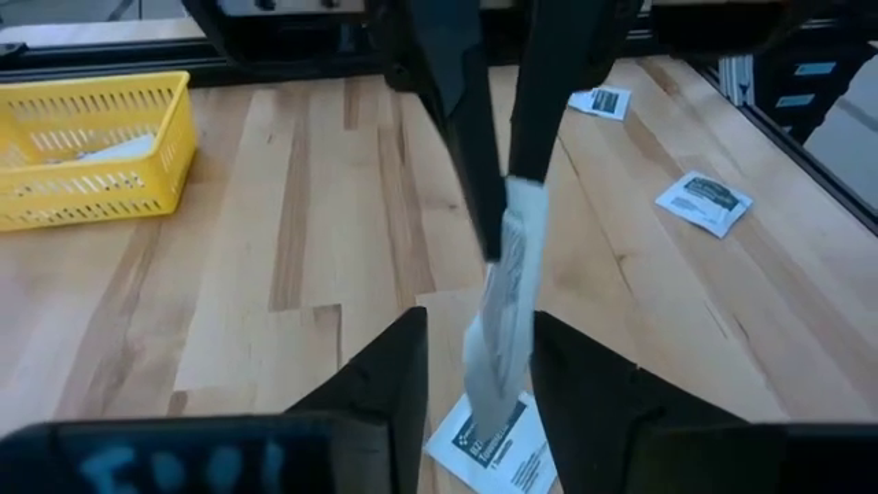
**What forward distance along the approach axis separates the fingertips from the white printed packet seen at <700, 199> in centimeters? No need to be exact. Leave out the unit.**
22

**Measure the sideways offset of the white printed packet seen at <700, 199> from the jaws. Report lengths in centimeters. No need to be exact. Leave out the unit. Positive means right.**
18

